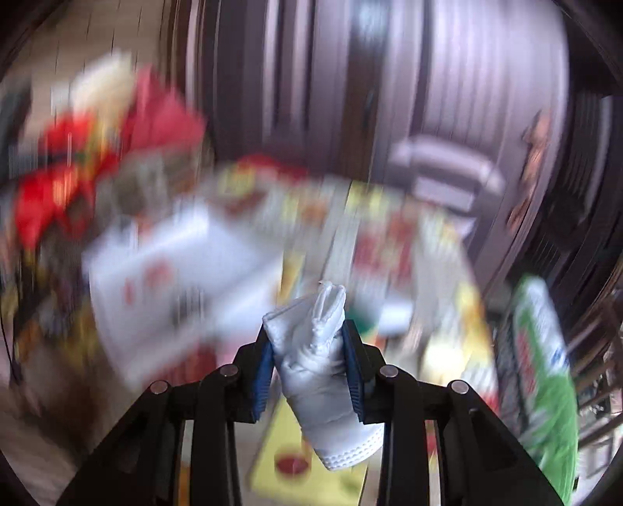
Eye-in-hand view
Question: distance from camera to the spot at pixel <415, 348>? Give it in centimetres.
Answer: Around 31.5 centimetres.

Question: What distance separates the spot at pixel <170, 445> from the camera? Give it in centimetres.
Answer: About 4.6 centimetres from the camera.

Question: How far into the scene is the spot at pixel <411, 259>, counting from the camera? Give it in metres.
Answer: Close to 0.470 metres.

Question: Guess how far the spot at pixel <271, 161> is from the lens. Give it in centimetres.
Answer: Around 102.1 centimetres.

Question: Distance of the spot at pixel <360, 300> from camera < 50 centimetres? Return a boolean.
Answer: True

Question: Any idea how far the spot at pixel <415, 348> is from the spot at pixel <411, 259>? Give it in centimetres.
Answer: Roughly 21.2 centimetres.

